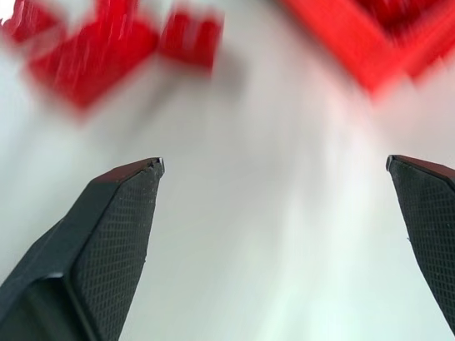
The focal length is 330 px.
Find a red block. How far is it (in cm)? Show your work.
Pixel: (189, 37)
Endpoints: (164, 29), (219, 43)
Size in pixels = √((219 − 164)² + (43 − 29)²) = 57 px
True size ≈ 3.1 cm
Depth = focal length × true size / size in pixels = 330 × 3.1 / 57 = 17.9 cm
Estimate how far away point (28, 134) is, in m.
0.160
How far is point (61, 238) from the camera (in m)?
0.060
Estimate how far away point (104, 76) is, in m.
0.165
